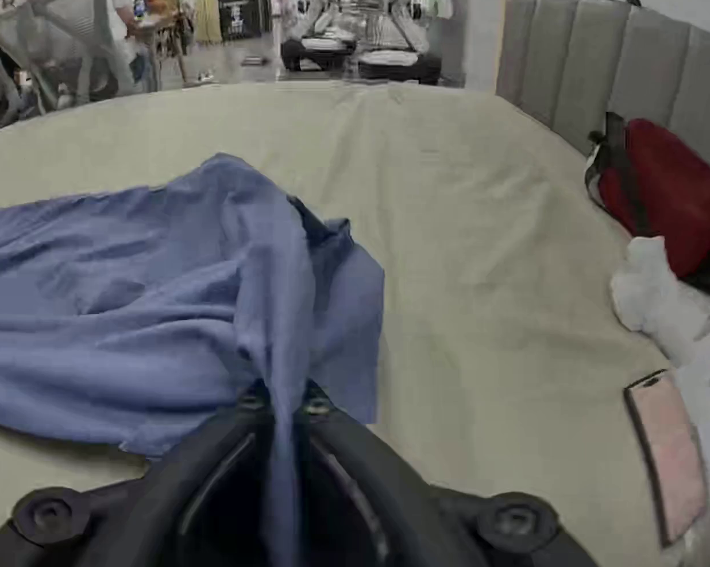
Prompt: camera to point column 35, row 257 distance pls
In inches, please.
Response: 7.9 inches

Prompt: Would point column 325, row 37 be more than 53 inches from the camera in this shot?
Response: yes

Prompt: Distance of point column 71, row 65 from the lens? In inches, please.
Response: 25.5 inches

